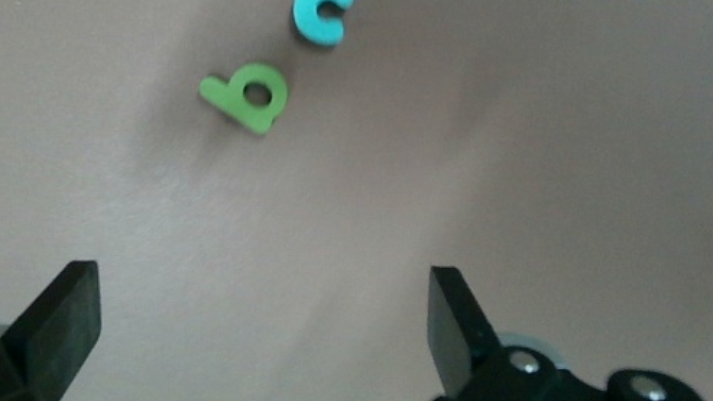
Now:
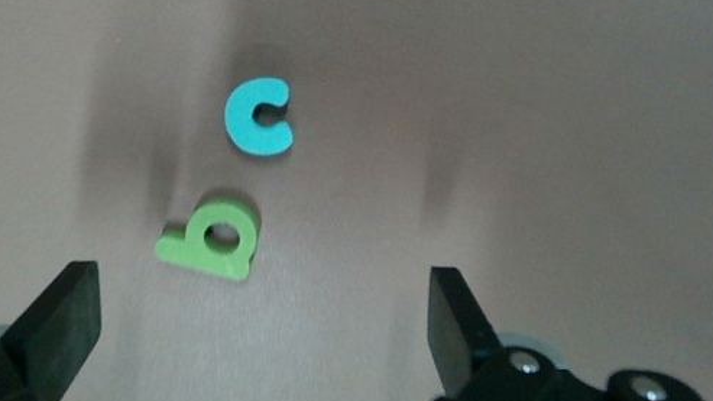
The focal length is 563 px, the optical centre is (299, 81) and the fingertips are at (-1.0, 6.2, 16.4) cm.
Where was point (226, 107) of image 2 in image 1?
out of view
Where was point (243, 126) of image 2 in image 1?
[306, 14]
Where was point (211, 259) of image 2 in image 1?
[244, 109]
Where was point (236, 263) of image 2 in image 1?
[262, 118]
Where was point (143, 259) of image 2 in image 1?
[184, 89]
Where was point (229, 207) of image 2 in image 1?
[271, 72]
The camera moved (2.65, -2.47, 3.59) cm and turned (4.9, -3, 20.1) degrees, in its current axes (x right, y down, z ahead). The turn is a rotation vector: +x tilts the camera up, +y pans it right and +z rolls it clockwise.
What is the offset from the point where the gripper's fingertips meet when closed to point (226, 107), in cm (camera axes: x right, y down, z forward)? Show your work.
Same point in image 1: out of view, so can't triangulate
Depth by eye ≈ 18.2 cm
Right of the camera = (x - centre x) * depth / focal length = (226 - 299) * 18.2 / 563 = -2.4 cm
Down from the camera = (y - centre y) * depth / focal length = (107 - 81) * 18.2 / 563 = 0.8 cm
From the fingertips = (right, down, depth) - fingertips = (-2.4, 0.8, 18.2) - (-1.0, 6.2, 16.4) = (-1.4, -5.4, 1.8) cm
Would closing now pinch that exact spot? no
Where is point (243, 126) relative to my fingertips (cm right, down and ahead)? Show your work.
Same point in image 1: (306, 14)
Lens distortion: small
Without the rotation = (306, 14) rotated by (-4.9, 3, -20.1) degrees = (320, 58)
Disparity in x = 320 - 243 = 77 px
Pixels from centre = 320 - 299 = 21 px
Depth = (focal length * move right - pixels from centre * move ahead) / disparity = (563 * 2.65 - 21 * 3.59) / 77 = (1491.95 - 75.39) / 77 = 1416.56 / 77 = 18.4 cm
Right of the camera = (x - centre x) * depth / focal length = (243 - 299) * 18.4 / 563 = -1.8 cm
Down from the camera = (y - centre y) * depth / focal length = (126 - 81) * 18.4 / 563 = 1.5 cm
From the fingertips = (right, down, depth) - fingertips = (-1.8, 1.5, 18.4) - (-1.0, 6.2, 16.4) = (-0.8, -4.7, 2.0) cm
Would closing now pinch that exact spot? no
